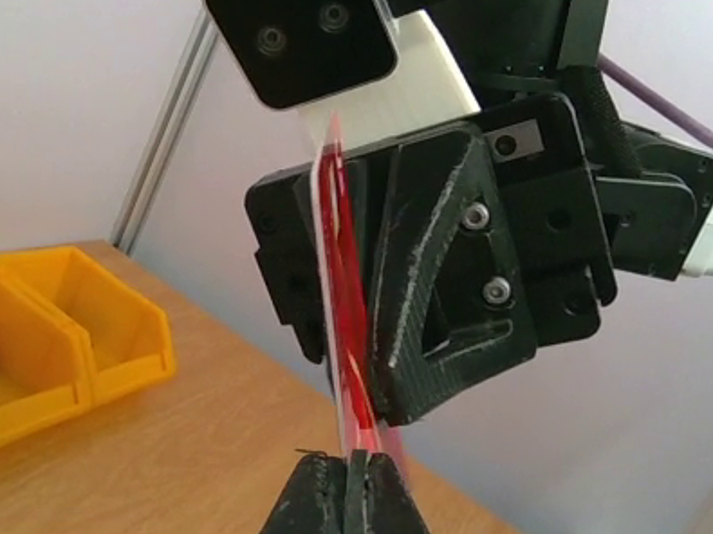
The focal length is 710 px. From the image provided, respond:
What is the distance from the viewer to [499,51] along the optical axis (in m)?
0.26

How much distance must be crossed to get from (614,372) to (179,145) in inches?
25.05

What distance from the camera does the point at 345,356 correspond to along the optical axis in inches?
5.34

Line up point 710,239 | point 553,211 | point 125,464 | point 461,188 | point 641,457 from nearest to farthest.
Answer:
point 461,188, point 553,211, point 710,239, point 125,464, point 641,457

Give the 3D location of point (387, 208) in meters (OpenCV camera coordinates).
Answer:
(0.007, -0.014, 0.173)

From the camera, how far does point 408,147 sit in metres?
0.19

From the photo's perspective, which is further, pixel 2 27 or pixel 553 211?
pixel 2 27

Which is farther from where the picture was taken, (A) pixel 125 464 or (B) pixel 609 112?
(A) pixel 125 464

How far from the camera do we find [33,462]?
570 millimetres

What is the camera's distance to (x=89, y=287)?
74.8cm

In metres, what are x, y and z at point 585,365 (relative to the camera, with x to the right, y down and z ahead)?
(0.263, 0.112, 0.820)

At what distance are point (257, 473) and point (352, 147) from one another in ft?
1.78

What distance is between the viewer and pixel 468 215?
0.18 metres

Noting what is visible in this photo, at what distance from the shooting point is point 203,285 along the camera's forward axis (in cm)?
98.9

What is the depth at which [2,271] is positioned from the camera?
649 mm

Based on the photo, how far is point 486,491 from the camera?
87.8cm

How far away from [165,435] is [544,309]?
0.55 m

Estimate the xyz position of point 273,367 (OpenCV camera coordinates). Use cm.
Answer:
(-10.6, 12.7, 90.0)

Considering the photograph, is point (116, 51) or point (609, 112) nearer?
point (609, 112)

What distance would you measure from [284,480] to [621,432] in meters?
0.39

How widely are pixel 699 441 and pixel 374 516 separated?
0.83 m

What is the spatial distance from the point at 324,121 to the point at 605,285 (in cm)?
9.5

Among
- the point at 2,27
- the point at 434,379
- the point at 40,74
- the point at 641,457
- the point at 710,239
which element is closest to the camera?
the point at 434,379
